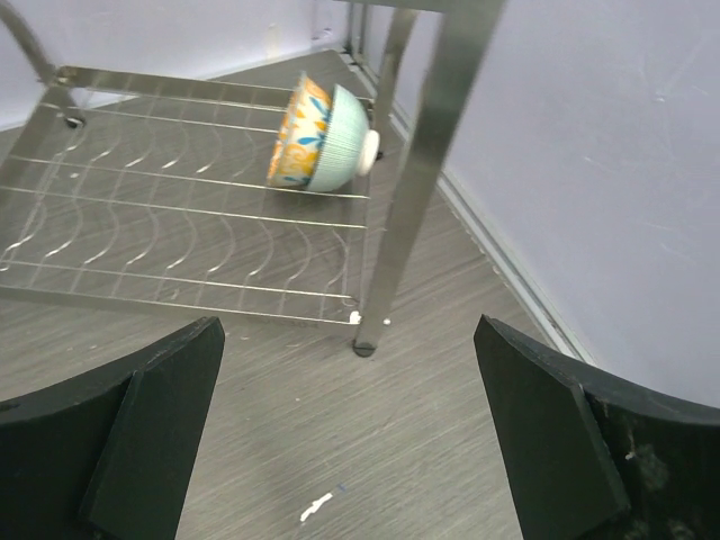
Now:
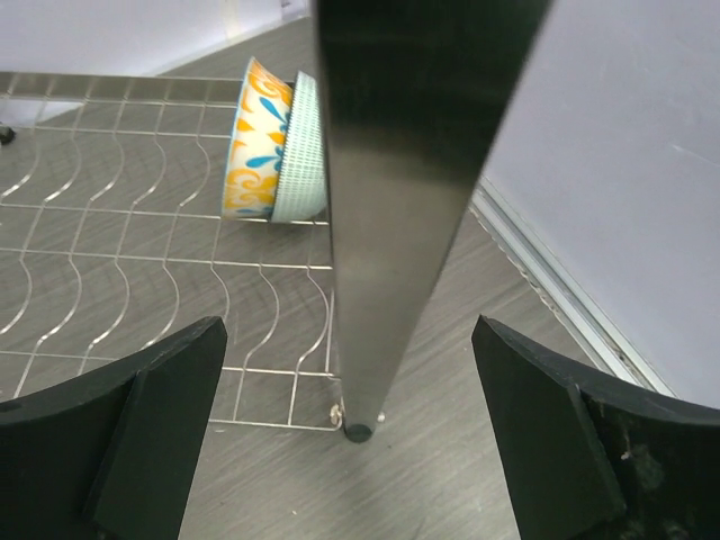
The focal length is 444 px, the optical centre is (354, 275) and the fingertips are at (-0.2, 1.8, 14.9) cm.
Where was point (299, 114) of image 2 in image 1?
[335, 108]
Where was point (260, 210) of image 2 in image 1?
[299, 180]
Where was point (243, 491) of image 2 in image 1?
[259, 381]
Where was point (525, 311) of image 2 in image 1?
[482, 276]
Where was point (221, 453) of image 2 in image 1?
[244, 354]
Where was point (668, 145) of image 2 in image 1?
[582, 158]
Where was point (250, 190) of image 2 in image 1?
[297, 161]
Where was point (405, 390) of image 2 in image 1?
[387, 323]
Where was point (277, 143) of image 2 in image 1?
[320, 129]
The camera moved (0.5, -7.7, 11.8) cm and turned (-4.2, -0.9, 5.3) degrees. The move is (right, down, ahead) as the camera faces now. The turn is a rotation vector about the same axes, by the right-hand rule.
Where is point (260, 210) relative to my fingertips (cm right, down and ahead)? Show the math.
Same point in image 1: (299, 180)
Lens distortion: small
Corrected for the turn = (299, 180) rotated by (4.2, 0.9, -5.3) degrees = (295, 151)
Disparity in y = 151 − 210 = -59 px
Pixels from centre = 151 − 275 = -124 px
Depth = (focal length × move down − pixels from centre × move ahead) ÷ disparity = (444 × (-7.7) − (-124) × 11.8) ÷ (-59) = (-3418.8 − (-1463.2)) ÷ (-59) = -1955.6 ÷ (-59) = 33.1 cm
Right of the camera = (x − centre x) × depth ÷ focal length = (260 − 354) × 33.1 ÷ 444 = -7.0 cm
Down from the camera = (y − centre y) × depth ÷ focal length = (210 − 275) × 33.1 ÷ 444 = -4.8 cm
Offset = (right, down, depth) − fingertips = (-7.0, -4.8, 33.1) − (-0.2, 1.8, 14.9) = (-6.8, -6.6, 18.2) cm
Between the fingers? no
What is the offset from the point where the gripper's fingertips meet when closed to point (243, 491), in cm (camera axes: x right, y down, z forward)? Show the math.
Same point in image 1: (259, 381)
Lens distortion: small
Corrected for the turn = (259, 381) rotated by (4.2, 0.9, -5.3) degrees = (276, 355)
Disparity in y = 355 − 491 = -136 px
Pixels from centre = 355 − 275 = 80 px
Depth = (focal length × move down − pixels from centre × move ahead) ÷ disparity = (444 × (-7.7) − 80 × 11.8) ÷ (-136) = (-3418.8 − 944) ÷ (-136) = -4362.8 ÷ (-136) = 32.1 cm
Right of the camera ≈ -8.1 cm
Down from the camera ≈ 15.8 cm
Offset = (right, down, depth) − fingertips = (-8.1, 15.8, 32.1) − (-0.2, 1.8, 14.9) = (-7.9, 14.0, 17.2) cm
Between the fingers? no
